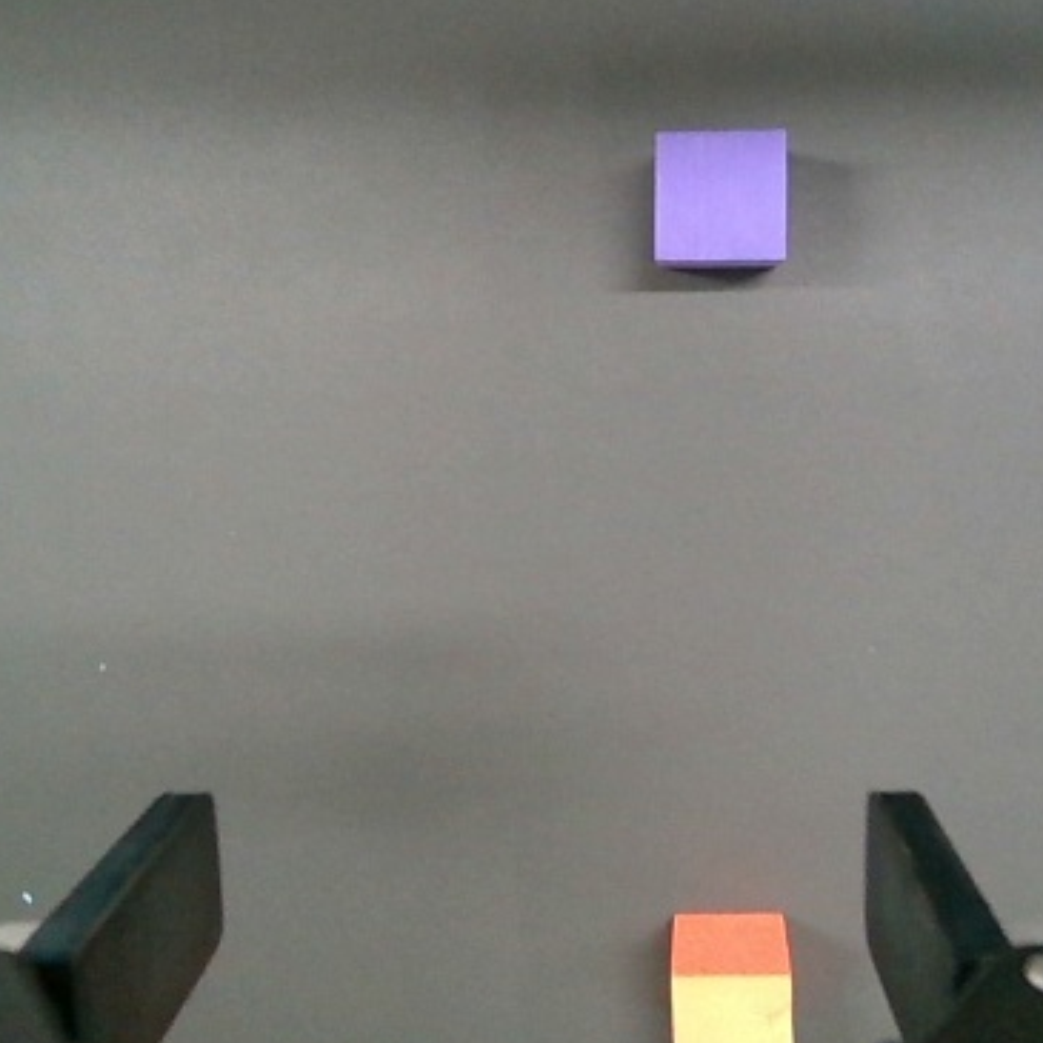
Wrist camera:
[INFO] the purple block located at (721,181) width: 6 centimeters.
